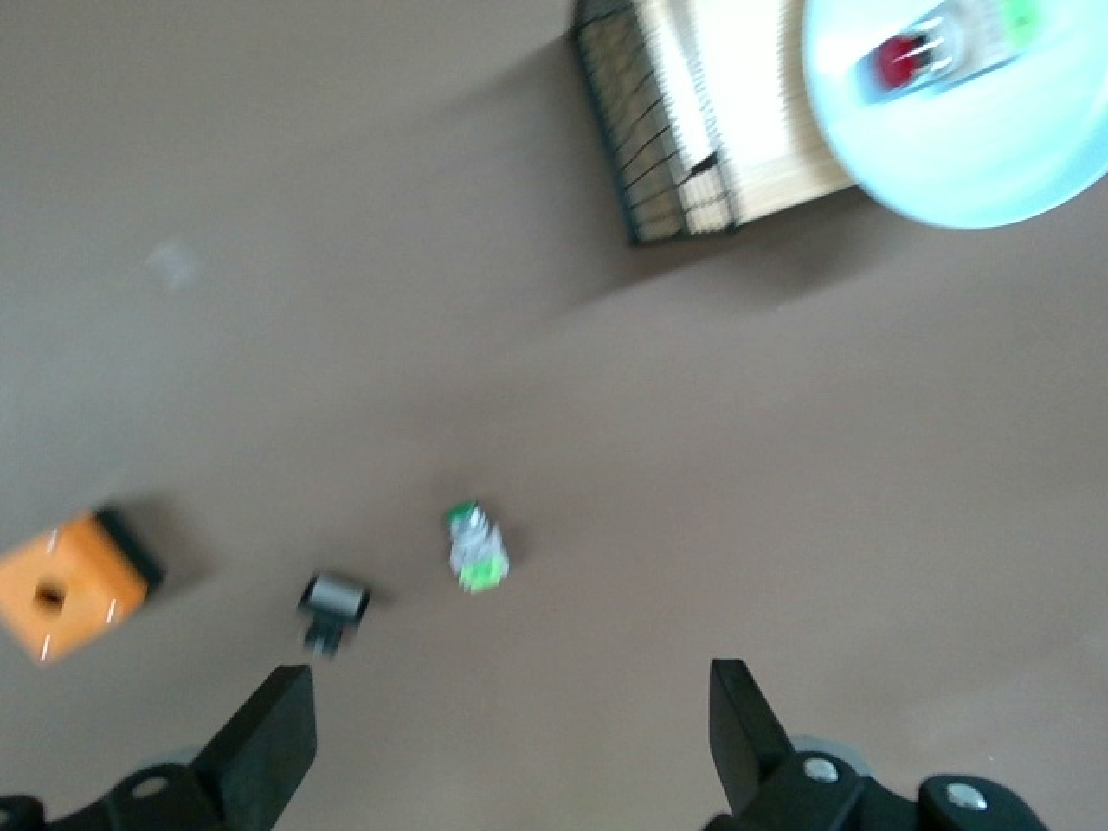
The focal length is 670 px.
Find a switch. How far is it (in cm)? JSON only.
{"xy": [476, 546], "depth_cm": 53.0}
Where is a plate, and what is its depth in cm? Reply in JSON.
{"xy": [979, 173], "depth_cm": 35.0}
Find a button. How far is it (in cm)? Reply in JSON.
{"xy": [909, 59], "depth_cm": 32.0}
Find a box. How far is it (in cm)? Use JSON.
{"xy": [61, 591], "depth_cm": 48.1}
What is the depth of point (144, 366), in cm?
50.8
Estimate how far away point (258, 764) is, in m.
0.122
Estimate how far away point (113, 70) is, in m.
0.460
